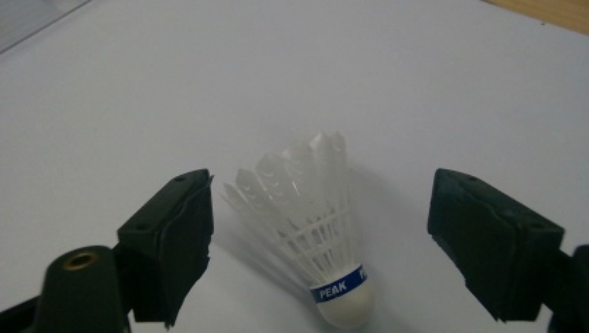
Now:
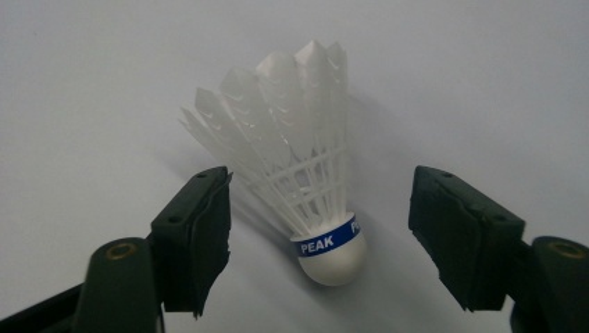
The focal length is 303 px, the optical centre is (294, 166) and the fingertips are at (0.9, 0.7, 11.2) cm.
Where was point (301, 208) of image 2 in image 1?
[316, 261]
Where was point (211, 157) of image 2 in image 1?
[245, 229]
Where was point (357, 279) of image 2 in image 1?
[368, 323]
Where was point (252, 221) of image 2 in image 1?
[274, 277]
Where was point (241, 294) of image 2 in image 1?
out of view
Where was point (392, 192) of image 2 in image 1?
[392, 246]
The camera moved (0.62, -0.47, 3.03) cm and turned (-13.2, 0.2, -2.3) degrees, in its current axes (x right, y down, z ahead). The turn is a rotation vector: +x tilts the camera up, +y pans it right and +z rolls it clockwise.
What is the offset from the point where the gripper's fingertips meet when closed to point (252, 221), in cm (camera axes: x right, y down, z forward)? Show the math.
Same point in image 1: (274, 277)
Lens distortion: small
Without the rotation = (274, 277) rotated by (13.2, -0.2, 2.3) degrees = (271, 202)
Parallax in x = 271 - 252 = 19 px
Pixels from centre = 271 - 294 = -23 px
Depth = (focal length × move right - pixels from centre × move ahead) / parallax = (303 × 0.62 - (-23) × 3.03) / 19 = (187.86 - (-69.69)) / 19 = 257.55 / 19 = 13.6 cm
Right of the camera = (x - centre x) × depth / focal length = (252 - 294) × 13.6 / 303 = -1.9 cm
Down from the camera = (y - centre y) × depth / focal length = (221 - 166) × 13.6 / 303 = 2.5 cm
Offset = (right, down, depth) - fingertips = (-1.9, 2.5, 13.6) - (0.9, 0.7, 11.2) = (-2.8, 1.8, 2.4) cm
If I closed now, would that point be between the fingertips? no
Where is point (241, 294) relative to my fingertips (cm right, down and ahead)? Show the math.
Same point in image 1: out of view, so can't triangulate
Estimated depth ≈ 12.2 cm
Right of the camera = (x - centre x) × depth / focal length = (241 - 294) × 12.2 / 303 = -2.1 cm
Down from the camera = (y - centre y) × depth / focal length = (294 - 166) × 12.2 / 303 = 5.2 cm
Offset = (right, down, depth) - fingertips = (-2.1, 5.2, 12.2) - (0.9, 0.7, 11.2) = (-3.0, 4.5, 1.0) cm
If I closed now, would that point be between the fingertips? no
